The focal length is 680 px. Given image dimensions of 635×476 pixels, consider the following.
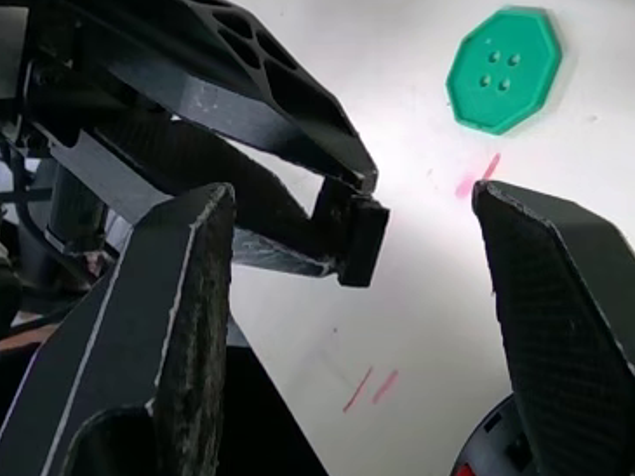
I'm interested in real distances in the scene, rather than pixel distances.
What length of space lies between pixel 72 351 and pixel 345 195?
0.189ft

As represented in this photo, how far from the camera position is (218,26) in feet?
0.36

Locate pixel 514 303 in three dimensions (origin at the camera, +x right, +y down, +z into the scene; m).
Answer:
(0.024, 0.008, 0.086)

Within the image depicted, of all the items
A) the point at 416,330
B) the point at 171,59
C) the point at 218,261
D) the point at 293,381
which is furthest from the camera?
the point at 293,381

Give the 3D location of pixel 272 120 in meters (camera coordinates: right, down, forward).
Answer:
(-0.007, -0.019, 0.108)

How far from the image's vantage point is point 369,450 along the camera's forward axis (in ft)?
0.83

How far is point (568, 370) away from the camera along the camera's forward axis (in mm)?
71

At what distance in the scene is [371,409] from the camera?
10.12 inches

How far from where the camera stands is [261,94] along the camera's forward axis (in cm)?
10.6

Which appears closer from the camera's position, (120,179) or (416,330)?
(120,179)

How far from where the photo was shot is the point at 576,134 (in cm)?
21.0

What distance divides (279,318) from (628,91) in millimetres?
176

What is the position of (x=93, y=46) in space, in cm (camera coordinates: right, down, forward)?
(-4.2, -3.6, 12.0)

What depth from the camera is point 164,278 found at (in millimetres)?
68

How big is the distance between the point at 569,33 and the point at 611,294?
174mm

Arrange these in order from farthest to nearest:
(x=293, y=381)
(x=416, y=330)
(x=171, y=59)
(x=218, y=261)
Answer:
(x=293, y=381) > (x=416, y=330) > (x=171, y=59) > (x=218, y=261)

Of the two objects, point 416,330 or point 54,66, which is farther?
point 416,330

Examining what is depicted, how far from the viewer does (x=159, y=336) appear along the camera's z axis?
6.2 cm

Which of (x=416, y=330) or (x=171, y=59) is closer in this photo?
(x=171, y=59)

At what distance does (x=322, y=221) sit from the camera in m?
0.12

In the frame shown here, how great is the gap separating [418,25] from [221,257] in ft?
0.71

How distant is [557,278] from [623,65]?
0.507 feet

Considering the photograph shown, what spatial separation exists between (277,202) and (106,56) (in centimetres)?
4.0
